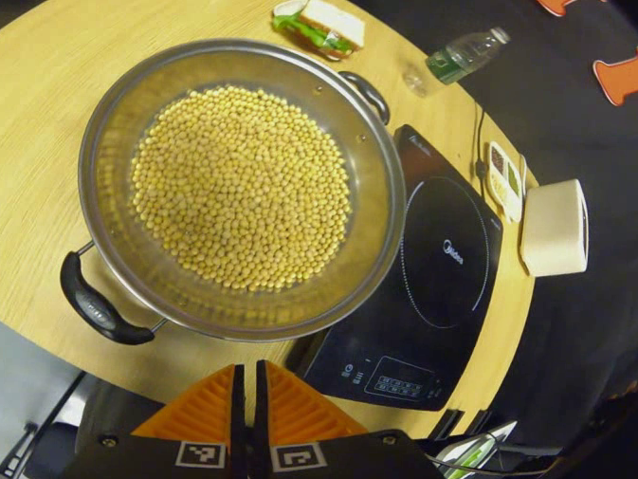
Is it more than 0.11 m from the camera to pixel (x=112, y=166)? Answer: yes
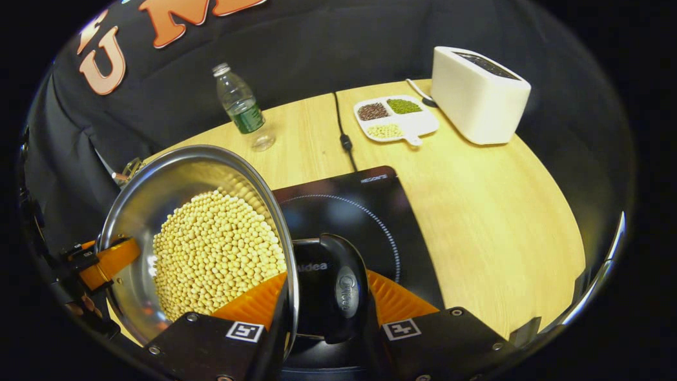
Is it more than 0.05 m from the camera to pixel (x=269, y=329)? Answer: yes
